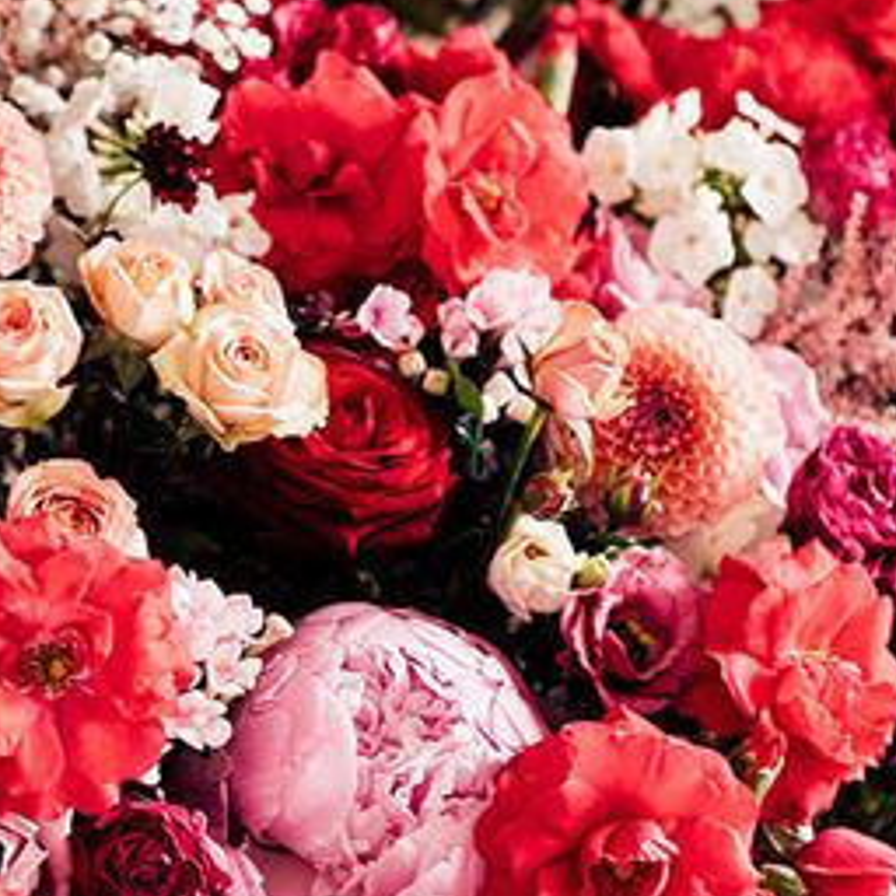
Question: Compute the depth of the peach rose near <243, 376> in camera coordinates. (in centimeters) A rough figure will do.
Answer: 126 cm.

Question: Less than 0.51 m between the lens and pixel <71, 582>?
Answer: No.

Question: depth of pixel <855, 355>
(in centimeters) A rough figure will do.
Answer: 141 cm.

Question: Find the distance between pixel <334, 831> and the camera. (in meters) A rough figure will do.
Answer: 1.26 m.

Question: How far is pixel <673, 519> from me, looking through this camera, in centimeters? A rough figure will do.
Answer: 133 cm.

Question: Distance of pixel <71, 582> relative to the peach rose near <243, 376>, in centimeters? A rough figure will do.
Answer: 8 cm.

